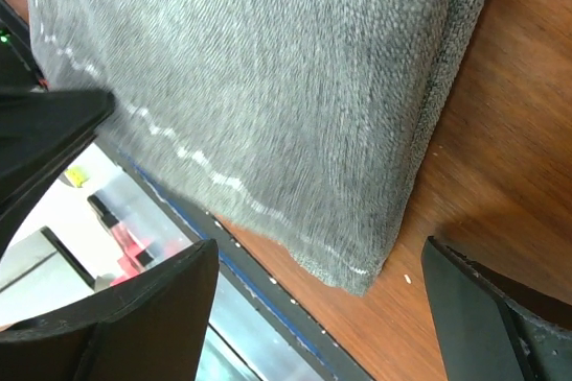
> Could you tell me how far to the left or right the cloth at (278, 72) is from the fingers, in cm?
left by 1.2 cm
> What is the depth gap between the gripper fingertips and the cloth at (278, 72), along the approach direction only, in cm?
about 2.9 cm
